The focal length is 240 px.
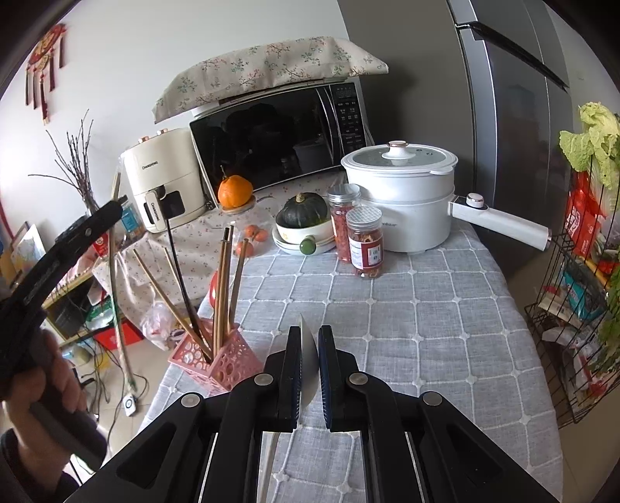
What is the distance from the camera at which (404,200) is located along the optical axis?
365 mm

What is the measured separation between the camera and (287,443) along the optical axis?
227mm

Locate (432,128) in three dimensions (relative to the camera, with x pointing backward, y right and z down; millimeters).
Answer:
(-520, 339, -407)

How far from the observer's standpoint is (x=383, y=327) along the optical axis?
0.33 meters

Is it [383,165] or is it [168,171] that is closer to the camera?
[383,165]

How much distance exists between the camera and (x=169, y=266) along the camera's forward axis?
25.65 inches

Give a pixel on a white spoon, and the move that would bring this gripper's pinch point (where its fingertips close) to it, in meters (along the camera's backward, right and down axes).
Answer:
(309, 360), offset (0.018, -0.002, 0.006)

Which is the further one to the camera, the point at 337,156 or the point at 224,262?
the point at 337,156

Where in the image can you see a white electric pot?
(403,201)

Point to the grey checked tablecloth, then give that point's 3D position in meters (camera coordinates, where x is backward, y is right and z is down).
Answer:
(426, 329), at (-0.310, 0.166, 0.082)

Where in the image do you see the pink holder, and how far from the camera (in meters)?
(233,360), 0.257 meters

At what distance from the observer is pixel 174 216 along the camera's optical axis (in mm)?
606

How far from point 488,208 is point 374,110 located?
64.2 cm

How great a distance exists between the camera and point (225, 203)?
0.48m

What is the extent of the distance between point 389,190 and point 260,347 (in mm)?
325

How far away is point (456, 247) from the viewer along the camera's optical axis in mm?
426

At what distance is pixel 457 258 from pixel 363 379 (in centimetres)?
42.3

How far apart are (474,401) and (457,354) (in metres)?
0.07

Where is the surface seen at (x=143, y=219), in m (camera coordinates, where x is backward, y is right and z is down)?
(-0.602, -0.526, -0.165)

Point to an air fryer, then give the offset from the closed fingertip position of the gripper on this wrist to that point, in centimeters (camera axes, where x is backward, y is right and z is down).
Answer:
(167, 178), offset (-41.3, -40.6, -30.0)

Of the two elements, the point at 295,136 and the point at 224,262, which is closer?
the point at 224,262

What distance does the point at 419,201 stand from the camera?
35.9 centimetres

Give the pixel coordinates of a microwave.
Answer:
(279, 132)
